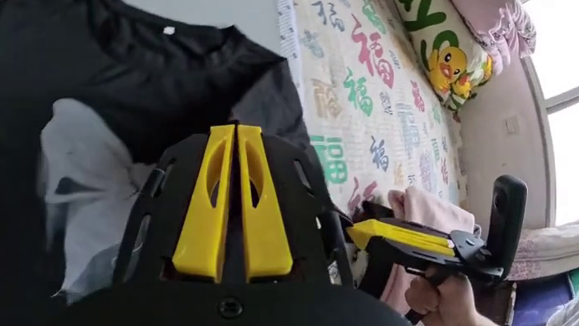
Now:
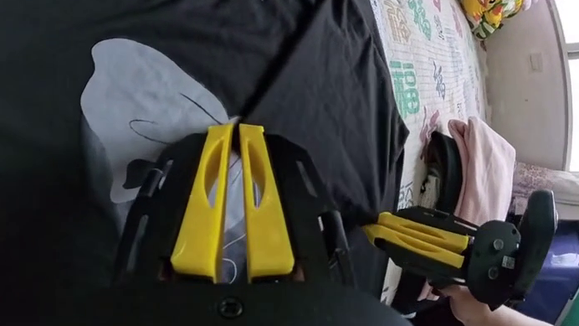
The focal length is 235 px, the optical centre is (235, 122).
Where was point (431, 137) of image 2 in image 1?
[362, 206]
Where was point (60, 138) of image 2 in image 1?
[24, 154]
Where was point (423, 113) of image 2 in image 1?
[353, 183]
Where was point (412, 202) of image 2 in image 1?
hidden
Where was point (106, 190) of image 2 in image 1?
[43, 194]
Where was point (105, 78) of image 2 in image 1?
[58, 123]
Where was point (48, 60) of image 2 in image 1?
[27, 104]
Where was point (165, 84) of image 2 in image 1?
[93, 134]
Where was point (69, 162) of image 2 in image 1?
[26, 170]
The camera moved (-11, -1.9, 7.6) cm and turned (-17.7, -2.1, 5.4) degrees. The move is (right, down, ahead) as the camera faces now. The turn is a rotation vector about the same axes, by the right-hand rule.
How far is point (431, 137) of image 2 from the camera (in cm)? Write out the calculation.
Match in image 1: (362, 206)
Lens distortion: too large to triangulate
Depth by eye ~ 39.1 cm
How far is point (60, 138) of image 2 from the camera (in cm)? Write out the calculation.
Match in image 1: (24, 154)
Lens distortion: too large to triangulate
Depth by eye ~ 14.9 cm
